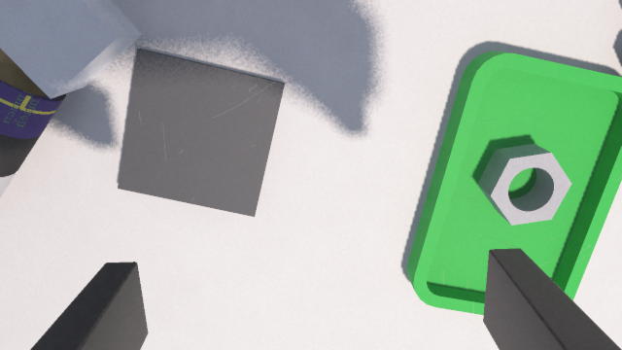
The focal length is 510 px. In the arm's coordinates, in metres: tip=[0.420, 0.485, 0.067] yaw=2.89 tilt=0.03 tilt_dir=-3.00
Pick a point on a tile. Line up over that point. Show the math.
Tile: at (198, 132)
Going straight down, the gripper lands at: (303, 175)
Error right in the picture ≈ -0.037 m
Error up in the picture ≈ 0.019 m
Picture right, in the arm's axes = (cos(yaw), sin(yaw)) = (cos(2.89), sin(2.89)) = (-0.969, 0.249)
Picture up, in the arm's axes = (-sin(yaw), cos(yaw)) = (-0.249, -0.969)
Move = error right · picture right + error up · picture up = -0.037 · (-0.969, 0.249) + 0.019 · (-0.249, -0.969) = (0.031, -0.028) m
New position = tip + move = (0.420, 0.485) + (0.031, -0.028) = (0.451, 0.457) m
Length of the move = √(0.031² + (-0.028)²) = 0.042 m
Lined up before the move (within 0.02 m)? 0.042 ≥ 0.02, so no
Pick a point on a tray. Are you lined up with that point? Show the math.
Tray: at (513, 122)
Going straight down, the gripper lands at: (303, 175)
Error right in the picture ≈ 0.079 m
Error up in the picture ≈ 0.018 m
Picture right, in the arm's axes = (cos(yaw), sin(yaw)) = (cos(2.89), sin(2.89)) = (-0.969, 0.249)
Picture up, in the arm's axes = (-sin(yaw), cos(yaw)) = (-0.249, -0.969)
Move = error right · picture right + error up · picture up = 0.079 · (-0.969, 0.249) + 0.018 · (-0.249, -0.969) = (-0.081, 0.002) m
New position = tip + move = (0.420, 0.485) + (-0.081, 0.002) = (0.339, 0.487) m
Length of the move = √((-0.081)² + 0.002²) = 0.081 m
Lined up (within 0.02 m)? 0.081 ≥ 0.02, so no
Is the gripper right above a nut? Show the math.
Nut: at (540, 192)
Going straight down, the gripper lands at: (303, 175)
Error right in the picture ≈ 0.089 m
Error up in the picture ≈ -0.008 m
Picture right, in the arm's axes = (cos(yaw), sin(yaw)) = (cos(2.89), sin(2.89)) = (-0.969, 0.249)
Picture up, in the arm's axes = (-sin(yaw), cos(yaw)) = (-0.249, -0.969)
Move = error right · picture right + error up · picture up = 0.089 · (-0.969, 0.249) + (-0.008) · (-0.249, -0.969) = (-0.084, 0.030) m
New position = tip + move = (0.420, 0.485) + (-0.084, 0.030) = (0.336, 0.515) m
Length of the move = √((-0.084)² + 0.030²) = 0.089 m
Lined up (within 0.02 m)? 0.089 ≥ 0.02, so no
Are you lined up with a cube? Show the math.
Cube: at (64, 40)
Going straight down, the gripper lands at: (303, 175)
Error right in the picture ≈ -0.070 m
Error up in the picture ≈ 0.054 m
Picture right, in the arm's axes = (cos(yaw), sin(yaw)) = (cos(2.89), sin(2.89)) = (-0.969, 0.249)
Picture up, in the arm's axes = (-sin(yaw), cos(yaw)) = (-0.249, -0.969)
Move = error right · picture right + error up · picture up = -0.070 · (-0.969, 0.249) + 0.054 · (-0.249, -0.969) = (0.054, -0.070) m
New position = tip + move = (0.420, 0.485) + (0.054, -0.070) = (0.474, 0.415) m
Length of the move = √(0.054² + (-0.070)²) = 0.088 m
Lined up (within 0.02 m)? 0.088 ≥ 0.02, so no
